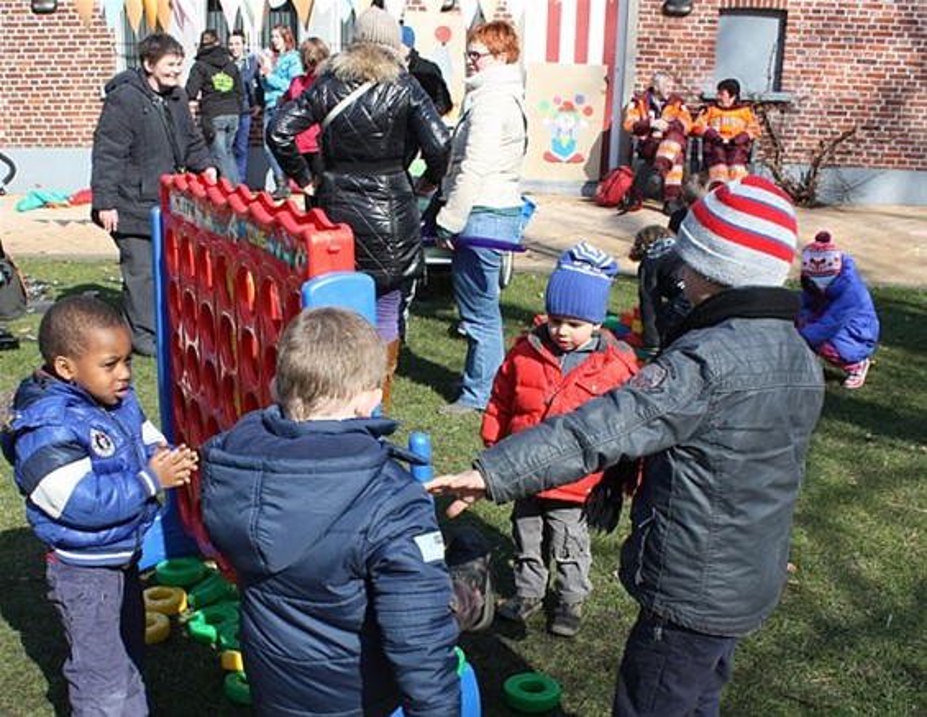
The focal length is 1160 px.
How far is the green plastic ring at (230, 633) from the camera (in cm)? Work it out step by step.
Opposite edges: (229, 621), (229, 649)
Physical size ≈ 10.1 cm
Apparent size = 649 - 621 = 28 px
Distance from the camera = focal length × physical size / apparent size = 1160 × 10.1 / 28 = 418.4 cm
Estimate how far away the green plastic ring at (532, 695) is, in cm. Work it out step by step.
Opposite edges: (503, 693), (562, 693)
Physical size ≈ 19.4 cm
Apparent size = 562 - 503 = 59 px
Distance from the camera = focal length × physical size / apparent size = 1160 × 19.4 / 59 = 381.4 cm
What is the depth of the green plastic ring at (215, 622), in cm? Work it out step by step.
Opposite edges: (187, 623), (238, 623)
Physical size ≈ 19.0 cm
Apparent size = 238 - 187 = 51 px
Distance from the camera = focal length × physical size / apparent size = 1160 × 19.0 / 51 = 432.2 cm
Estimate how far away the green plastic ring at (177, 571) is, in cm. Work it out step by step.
Opposite edges: (155, 567), (205, 576)
Physical size ≈ 20.7 cm
Apparent size = √((205 - 155)² + (576 - 567)²) = 51 px
Distance from the camera = focal length × physical size / apparent size = 1160 × 20.7 / 51 = 470.8 cm
